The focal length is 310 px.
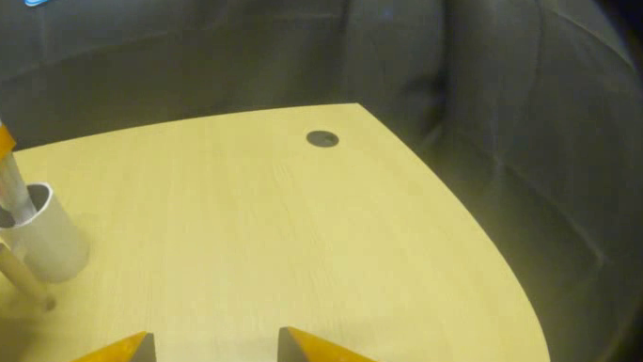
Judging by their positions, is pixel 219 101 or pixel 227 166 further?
pixel 219 101

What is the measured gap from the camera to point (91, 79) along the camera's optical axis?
0.440 m

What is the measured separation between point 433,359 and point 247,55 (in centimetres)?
59.9

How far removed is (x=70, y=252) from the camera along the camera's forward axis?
0.731 feet

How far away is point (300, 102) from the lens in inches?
24.58

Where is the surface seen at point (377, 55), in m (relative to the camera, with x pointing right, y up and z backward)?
(0.141, 0.296, -0.596)

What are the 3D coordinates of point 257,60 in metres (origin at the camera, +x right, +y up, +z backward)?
(-0.108, 0.267, -0.540)

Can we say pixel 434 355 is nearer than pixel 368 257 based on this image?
Yes

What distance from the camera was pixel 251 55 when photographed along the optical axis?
0.531 m

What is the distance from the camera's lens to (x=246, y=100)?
584 millimetres

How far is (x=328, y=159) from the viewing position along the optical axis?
0.463 meters

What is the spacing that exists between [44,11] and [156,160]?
45.0 cm

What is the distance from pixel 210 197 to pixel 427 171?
13.01 inches

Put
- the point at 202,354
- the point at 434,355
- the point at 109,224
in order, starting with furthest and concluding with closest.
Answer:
the point at 109,224, the point at 434,355, the point at 202,354

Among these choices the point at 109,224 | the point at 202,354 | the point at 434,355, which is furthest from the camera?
the point at 109,224

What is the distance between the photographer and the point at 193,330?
215mm

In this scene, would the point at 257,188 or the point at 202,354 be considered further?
the point at 257,188

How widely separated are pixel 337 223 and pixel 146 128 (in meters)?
0.434

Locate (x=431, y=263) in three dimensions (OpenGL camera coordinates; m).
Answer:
(0.131, -0.098, -0.315)

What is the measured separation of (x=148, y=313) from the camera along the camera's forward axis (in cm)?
21.8

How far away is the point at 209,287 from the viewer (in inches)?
10.11

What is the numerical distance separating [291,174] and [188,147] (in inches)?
7.50

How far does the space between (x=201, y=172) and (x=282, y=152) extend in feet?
0.428
